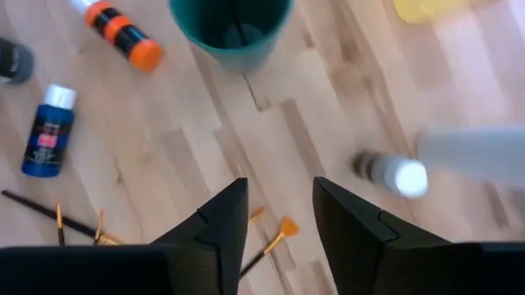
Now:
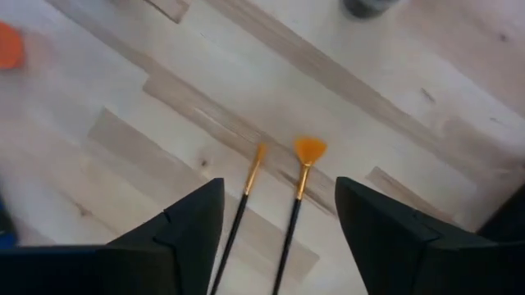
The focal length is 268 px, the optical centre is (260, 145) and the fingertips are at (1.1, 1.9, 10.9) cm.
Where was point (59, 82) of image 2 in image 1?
[164, 94]
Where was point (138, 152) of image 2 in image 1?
[184, 166]
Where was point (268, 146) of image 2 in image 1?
[266, 211]
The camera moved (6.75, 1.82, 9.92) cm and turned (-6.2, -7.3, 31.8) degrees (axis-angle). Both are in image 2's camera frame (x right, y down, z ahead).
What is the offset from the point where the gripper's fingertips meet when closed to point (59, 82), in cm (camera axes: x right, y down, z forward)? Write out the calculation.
Same point in image 1: (164, 94)
Lens distortion: small
Without the rotation = (164, 94) rotated by (6.2, 7.3, -31.8) degrees = (179, 116)
Shift in x = 179 - 59 = 120 px
Pixels from centre = 179 - 260 = -81 px
Depth = (focal length × move right - pixels from centre × move ahead) / shift = (268 × 6.75 - (-81) × 9.92) / 120 = (1809 - (-803.52)) / 120 = 2612.52 / 120 = 21.8 cm
Right of the camera ≈ -16.6 cm
Down from the camera ≈ -5.2 cm
Offset = (right, down, depth) - fingertips = (-16.6, -5.2, 21.8) - (1.1, 1.9, 10.9) = (-17.7, -7.1, 10.9) cm
Between the fingers? no
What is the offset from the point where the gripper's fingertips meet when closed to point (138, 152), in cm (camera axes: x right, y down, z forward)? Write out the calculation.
Same point in image 1: (184, 166)
Lens distortion: small
Without the rotation = (184, 166) rotated by (6.2, 7.3, -31.8) degrees = (233, 165)
Shift in x = 233 - 138 = 95 px
Pixels from centre = 233 - 260 = -27 px
Depth = (focal length × move right - pixels from centre × move ahead) / shift = (268 × 6.75 - (-27) × 9.92) / 95 = (1809 - (-267.84)) / 95 = 2076.84 / 95 = 21.9 cm
Right of the camera = (x - centre x) × depth / focal length = (138 - 260) × 21.9 / 268 = -10.0 cm
Down from the camera = (y - centre y) × depth / focal length = (152 - 145) × 21.9 / 268 = 0.6 cm
Offset = (right, down, depth) - fingertips = (-10.0, 0.6, 21.9) - (1.1, 1.9, 10.9) = (-11.1, -1.3, 11.0) cm
Between the fingers? no
